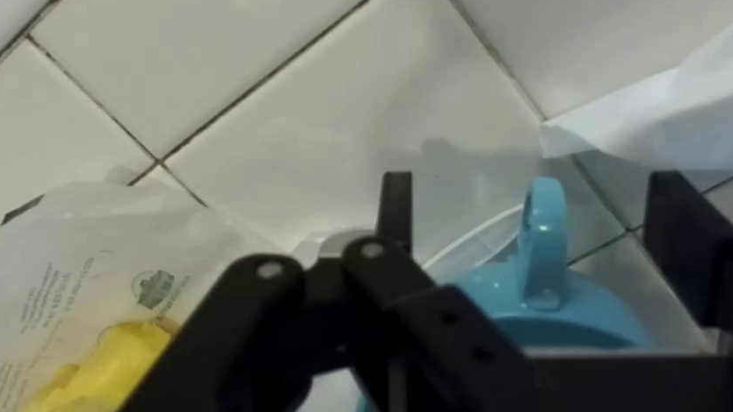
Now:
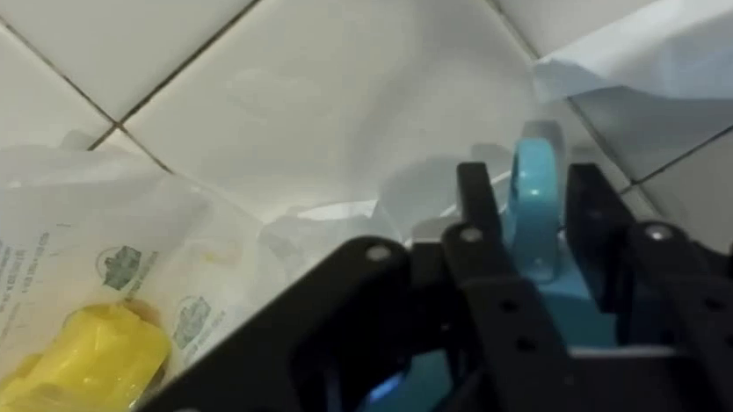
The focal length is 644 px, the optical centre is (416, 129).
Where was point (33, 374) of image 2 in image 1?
[72, 386]
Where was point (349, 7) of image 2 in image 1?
[375, 67]
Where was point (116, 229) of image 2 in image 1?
[153, 256]
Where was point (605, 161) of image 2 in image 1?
[603, 210]
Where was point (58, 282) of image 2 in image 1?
[97, 301]
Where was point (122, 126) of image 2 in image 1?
[163, 163]
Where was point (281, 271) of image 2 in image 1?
hidden
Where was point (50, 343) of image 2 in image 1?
[87, 356]
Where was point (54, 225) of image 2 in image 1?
[98, 251]
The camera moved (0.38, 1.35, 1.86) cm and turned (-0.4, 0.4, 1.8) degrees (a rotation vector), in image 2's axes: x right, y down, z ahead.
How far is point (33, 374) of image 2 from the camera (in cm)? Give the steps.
Match in image 1: (72, 386)
Lens distortion: small
Corrected for the turn = (72, 386) rotated by (0.4, -0.4, -1.8) degrees = (75, 392)
Shift in x = 75 − 33 = 42 px
Pixels from centre = 75 − 416 = -341 px
Depth = (focal length × move right − pixels from centre × move ahead) ÷ shift = (644 × 0.38 − (-341) × 1.86) ÷ 42 = (244.72 − (-634.26)) ÷ 42 = 878.98 ÷ 42 = 20.9 cm
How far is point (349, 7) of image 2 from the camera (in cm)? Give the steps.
Match in image 1: (375, 67)
Lens distortion: small
Corrected for the turn = (375, 67) rotated by (0.4, -0.4, -1.8) degrees = (368, 64)
Shift in y = 64 − 7 = 57 px
Pixels from centre = 64 − 129 = -65 px
Depth = (focal length × move down − pixels from centre × move ahead) ÷ shift = (644 × 1.35 − (-65) × 1.86) ÷ 57 = (869.4 − (-120.9)) ÷ 57 = 990.3 ÷ 57 = 17.4 cm
